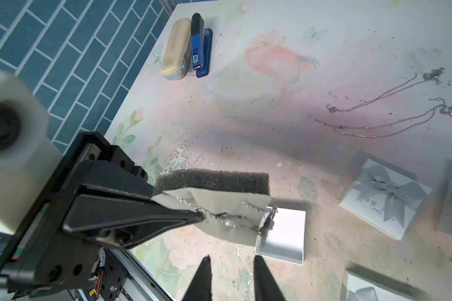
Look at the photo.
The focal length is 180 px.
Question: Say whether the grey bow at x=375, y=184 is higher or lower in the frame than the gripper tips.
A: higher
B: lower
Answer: A

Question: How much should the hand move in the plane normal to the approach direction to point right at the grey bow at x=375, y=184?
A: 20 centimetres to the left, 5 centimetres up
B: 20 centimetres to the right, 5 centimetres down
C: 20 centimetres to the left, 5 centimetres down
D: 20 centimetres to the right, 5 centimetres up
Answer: B

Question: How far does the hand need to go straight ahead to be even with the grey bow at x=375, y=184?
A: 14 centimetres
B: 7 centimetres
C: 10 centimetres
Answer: A

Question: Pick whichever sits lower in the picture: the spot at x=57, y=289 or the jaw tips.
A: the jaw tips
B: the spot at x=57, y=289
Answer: B

